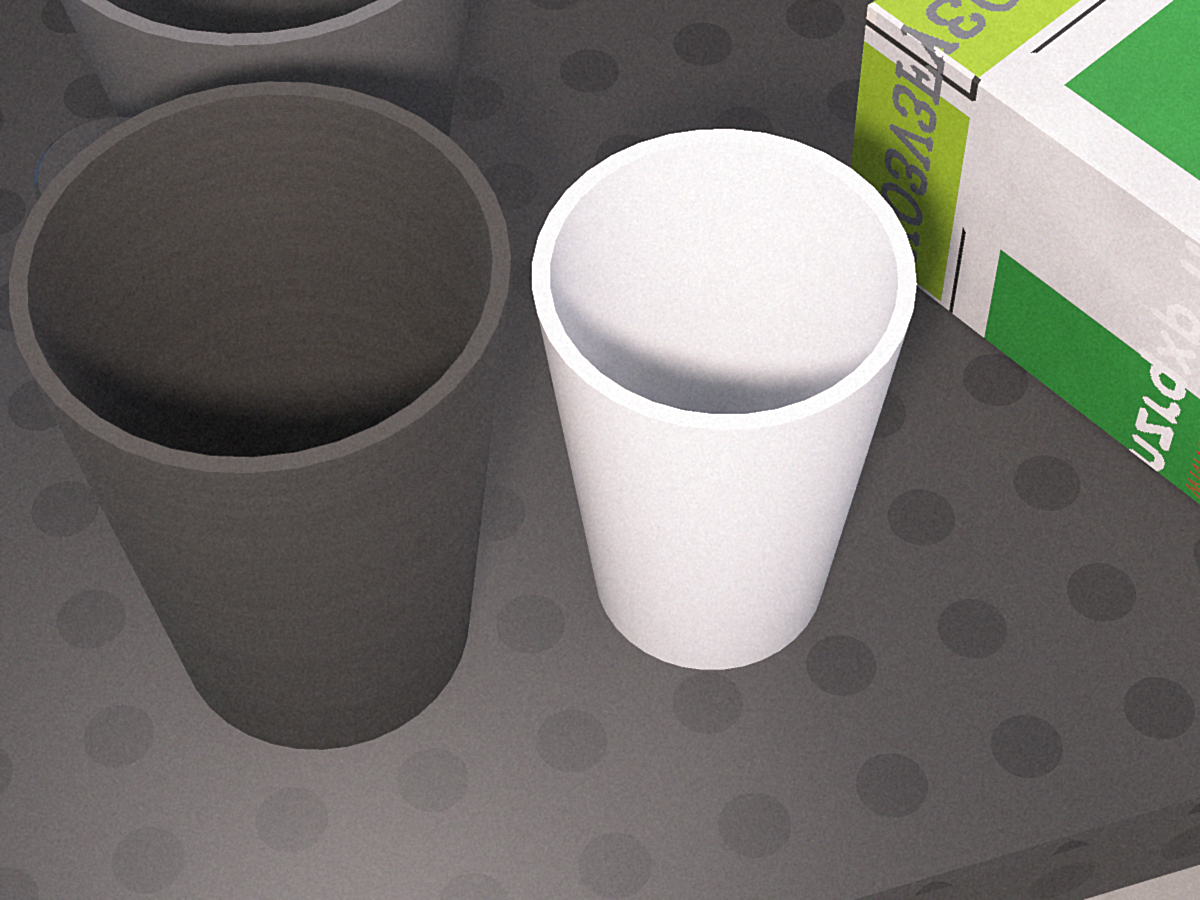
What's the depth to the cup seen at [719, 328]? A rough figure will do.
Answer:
50 centimeters, roughly.
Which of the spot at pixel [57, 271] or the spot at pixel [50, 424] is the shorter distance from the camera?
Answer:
The spot at pixel [57, 271] sits closer.
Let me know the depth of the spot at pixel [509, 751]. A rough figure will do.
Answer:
Roughly 51 centimeters from the viewpoint.
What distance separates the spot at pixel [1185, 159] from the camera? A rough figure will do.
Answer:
50 centimeters or so.
